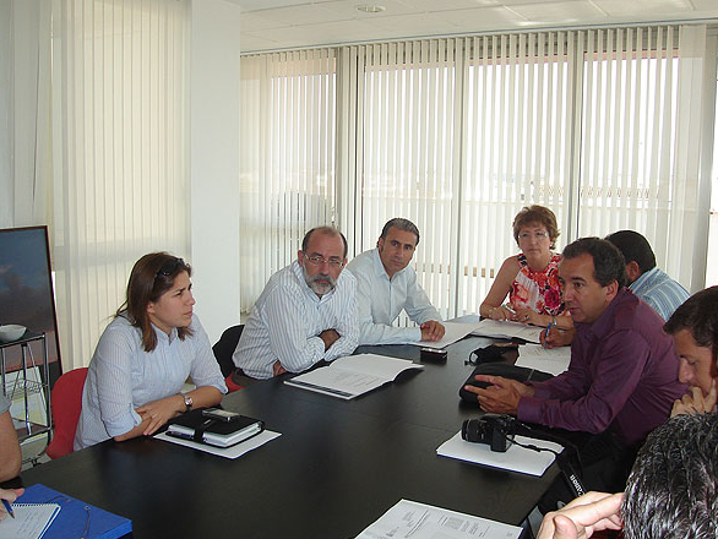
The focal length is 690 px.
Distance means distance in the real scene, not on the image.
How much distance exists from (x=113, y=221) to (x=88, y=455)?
3198 millimetres

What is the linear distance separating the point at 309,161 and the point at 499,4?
2.94 meters

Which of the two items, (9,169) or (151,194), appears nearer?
(9,169)

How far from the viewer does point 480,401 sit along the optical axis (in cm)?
265

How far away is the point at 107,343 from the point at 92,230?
101 inches

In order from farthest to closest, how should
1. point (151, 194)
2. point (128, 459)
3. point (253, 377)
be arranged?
point (151, 194), point (253, 377), point (128, 459)

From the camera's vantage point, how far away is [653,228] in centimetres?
584

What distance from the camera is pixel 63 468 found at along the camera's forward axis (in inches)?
78.8

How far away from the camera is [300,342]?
3.21 m

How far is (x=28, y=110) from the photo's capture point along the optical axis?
14.6 feet

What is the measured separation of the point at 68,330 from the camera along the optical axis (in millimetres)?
4778

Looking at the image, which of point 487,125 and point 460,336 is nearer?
point 460,336

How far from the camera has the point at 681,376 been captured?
7.26 feet

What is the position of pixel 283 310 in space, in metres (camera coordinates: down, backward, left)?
(0.20, -3.30, 0.36)

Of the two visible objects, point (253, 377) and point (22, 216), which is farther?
point (22, 216)

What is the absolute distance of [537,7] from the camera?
5219 mm

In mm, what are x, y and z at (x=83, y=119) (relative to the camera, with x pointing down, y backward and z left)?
(-1029, -4749, 1885)

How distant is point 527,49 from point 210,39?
2.81 m

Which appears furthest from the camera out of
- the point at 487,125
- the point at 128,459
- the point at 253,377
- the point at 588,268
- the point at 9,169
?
the point at 487,125

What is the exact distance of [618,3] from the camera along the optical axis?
16.4 feet

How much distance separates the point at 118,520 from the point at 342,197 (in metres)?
5.84

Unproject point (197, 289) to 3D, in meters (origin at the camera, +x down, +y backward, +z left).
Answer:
(0.16, -5.61, 1.30)

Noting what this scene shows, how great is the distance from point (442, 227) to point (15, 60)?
3.93 metres
